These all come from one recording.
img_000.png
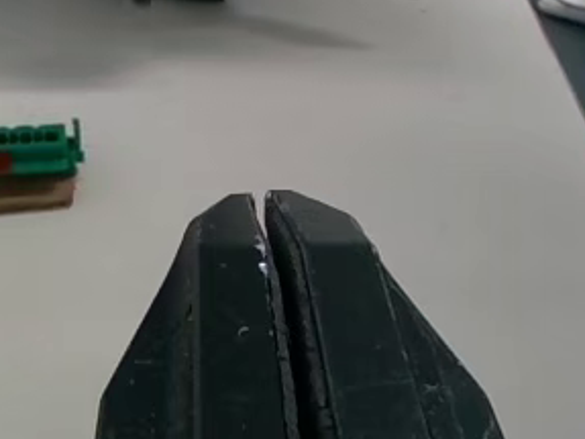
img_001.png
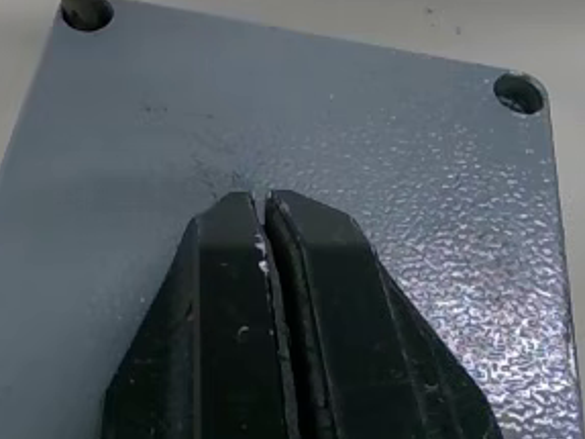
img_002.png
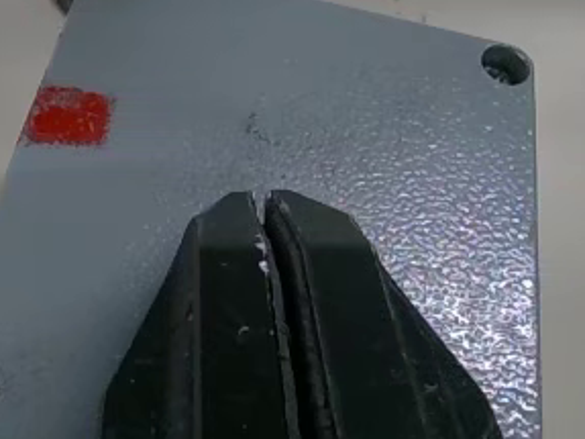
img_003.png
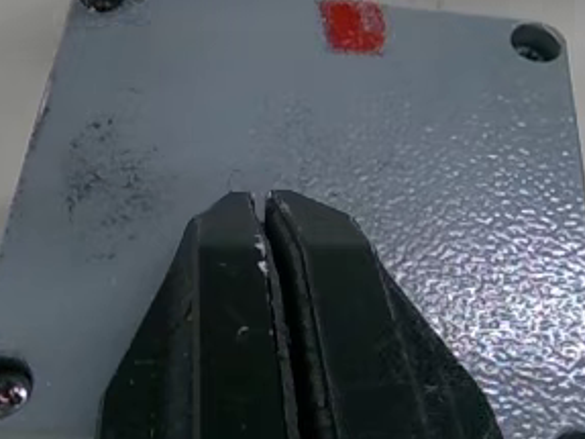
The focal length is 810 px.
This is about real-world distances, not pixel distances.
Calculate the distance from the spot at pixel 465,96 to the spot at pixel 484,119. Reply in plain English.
A string stretched from the spot at pixel 465,96 to the spot at pixel 484,119 would measure 0.4 centimetres.
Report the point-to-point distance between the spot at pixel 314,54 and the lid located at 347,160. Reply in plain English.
The vector from the spot at pixel 314,54 to the lid located at 347,160 has a length of 1.9 centimetres.
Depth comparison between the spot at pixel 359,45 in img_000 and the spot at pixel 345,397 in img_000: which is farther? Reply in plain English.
Depth comparison of the spot at pixel 359,45 in img_000 and the spot at pixel 345,397 in img_000: the farther is the spot at pixel 359,45 in img_000.
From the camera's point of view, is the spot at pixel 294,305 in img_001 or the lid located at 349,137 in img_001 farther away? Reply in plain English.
Of the lid located at 349,137 in img_001 and the spot at pixel 294,305 in img_001, the one sitting further away is the lid located at 349,137 in img_001.
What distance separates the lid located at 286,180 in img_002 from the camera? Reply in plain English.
The estimated depth of the lid located at 286,180 in img_002 from the camera is 10.4 centimetres.
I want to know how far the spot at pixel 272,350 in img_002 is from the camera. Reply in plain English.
The distance from the camera to the spot at pixel 272,350 in img_002 is 6.7 centimetres.
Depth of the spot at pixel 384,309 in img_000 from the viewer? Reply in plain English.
The z-distance from the camera to the spot at pixel 384,309 in img_000 is 7.2 centimetres.
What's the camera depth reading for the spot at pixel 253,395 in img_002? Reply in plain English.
The scene depth at the spot at pixel 253,395 in img_002 is 6.2 centimetres.
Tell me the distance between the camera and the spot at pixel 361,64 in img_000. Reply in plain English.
The spot at pixel 361,64 in img_000 appears at a camera distance of 27.5 centimetres.
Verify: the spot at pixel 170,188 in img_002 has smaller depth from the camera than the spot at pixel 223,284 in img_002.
nope
